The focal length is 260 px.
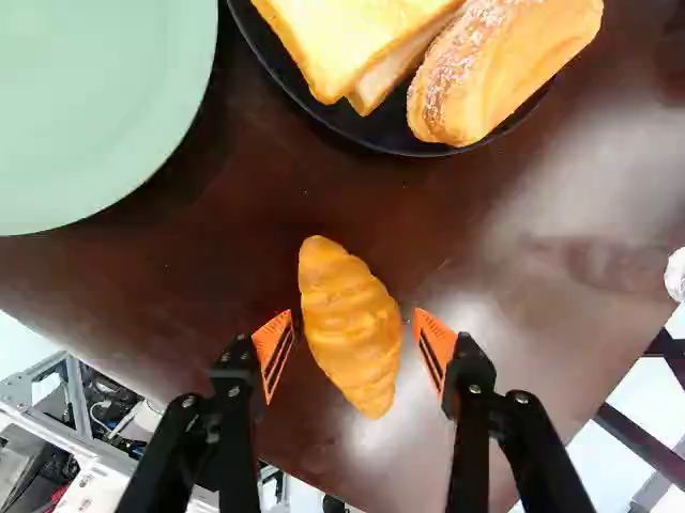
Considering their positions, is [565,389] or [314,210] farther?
[565,389]

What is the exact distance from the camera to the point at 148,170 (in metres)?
0.149

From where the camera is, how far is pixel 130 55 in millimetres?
145

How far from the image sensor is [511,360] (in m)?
0.240

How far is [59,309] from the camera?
0.168 metres

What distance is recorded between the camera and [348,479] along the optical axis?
9.05 inches

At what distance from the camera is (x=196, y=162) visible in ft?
0.554

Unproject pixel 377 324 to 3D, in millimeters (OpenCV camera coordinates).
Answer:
(15, 36, 163)

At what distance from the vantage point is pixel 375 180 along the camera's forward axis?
0.629 ft

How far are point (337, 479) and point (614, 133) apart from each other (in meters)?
0.398

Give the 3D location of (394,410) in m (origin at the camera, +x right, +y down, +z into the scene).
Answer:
(0.036, 0.128, 0.227)

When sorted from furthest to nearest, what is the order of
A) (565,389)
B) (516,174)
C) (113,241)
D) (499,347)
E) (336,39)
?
(565,389)
(499,347)
(516,174)
(113,241)
(336,39)

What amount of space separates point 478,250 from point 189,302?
0.749 ft

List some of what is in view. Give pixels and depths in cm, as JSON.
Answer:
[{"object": "croissant", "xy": [352, 326], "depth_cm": 16.0}, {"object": "counter", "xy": [215, 258], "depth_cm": 18.0}, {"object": "black plate", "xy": [369, 133], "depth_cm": 17.2}]

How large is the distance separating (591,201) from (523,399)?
217mm

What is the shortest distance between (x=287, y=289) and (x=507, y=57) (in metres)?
0.194

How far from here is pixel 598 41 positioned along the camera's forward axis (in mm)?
204

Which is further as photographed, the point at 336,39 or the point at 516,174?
the point at 516,174
